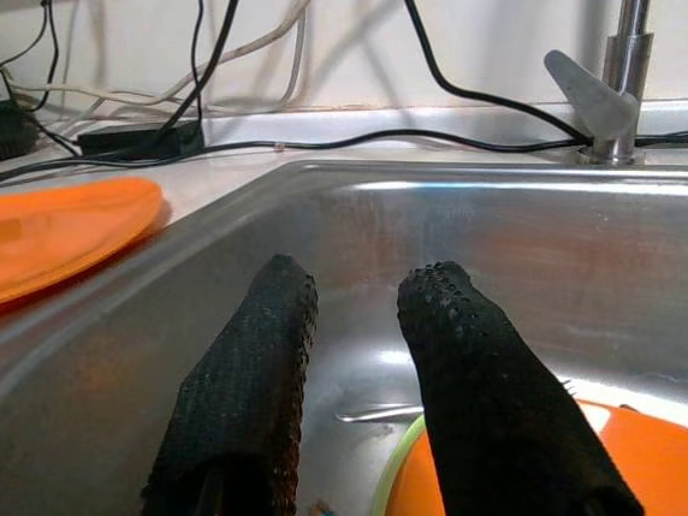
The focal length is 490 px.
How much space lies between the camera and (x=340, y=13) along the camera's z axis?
17.96 inches

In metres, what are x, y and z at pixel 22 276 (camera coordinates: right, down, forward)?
(-0.167, 0.009, 0.243)

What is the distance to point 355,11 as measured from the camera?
451 mm

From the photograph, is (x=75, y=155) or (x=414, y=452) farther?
(x=75, y=155)

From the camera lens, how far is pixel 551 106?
419 mm

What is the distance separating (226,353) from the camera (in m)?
0.07

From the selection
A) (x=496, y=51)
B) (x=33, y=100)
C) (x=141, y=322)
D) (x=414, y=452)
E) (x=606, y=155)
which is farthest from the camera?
(x=33, y=100)

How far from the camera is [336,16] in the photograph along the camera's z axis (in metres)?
0.46

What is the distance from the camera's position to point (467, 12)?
416mm

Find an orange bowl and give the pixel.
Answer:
[660,473]

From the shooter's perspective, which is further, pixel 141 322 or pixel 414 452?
pixel 414 452

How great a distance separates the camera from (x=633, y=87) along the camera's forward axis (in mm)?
337

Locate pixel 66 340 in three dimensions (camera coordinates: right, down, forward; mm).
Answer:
(-124, 37, 210)

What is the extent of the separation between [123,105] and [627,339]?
1.905 ft

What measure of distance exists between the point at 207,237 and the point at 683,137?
0.37m

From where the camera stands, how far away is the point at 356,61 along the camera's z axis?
472mm

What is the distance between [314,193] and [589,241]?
205mm

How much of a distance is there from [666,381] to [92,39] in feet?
2.27
